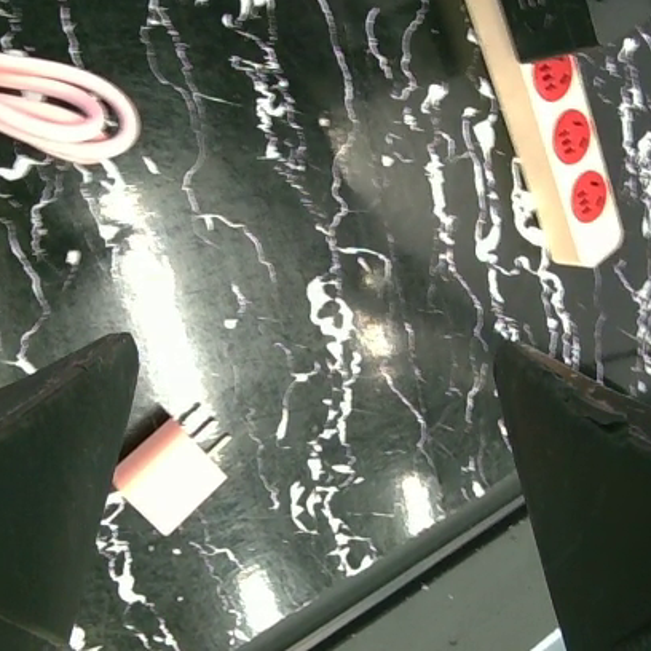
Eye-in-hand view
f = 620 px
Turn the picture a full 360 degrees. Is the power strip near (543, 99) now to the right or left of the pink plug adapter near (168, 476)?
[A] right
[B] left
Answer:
[A]
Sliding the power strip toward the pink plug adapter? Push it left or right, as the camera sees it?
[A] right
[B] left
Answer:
[B]
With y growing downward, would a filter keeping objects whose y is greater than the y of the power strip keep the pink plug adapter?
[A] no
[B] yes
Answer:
[B]
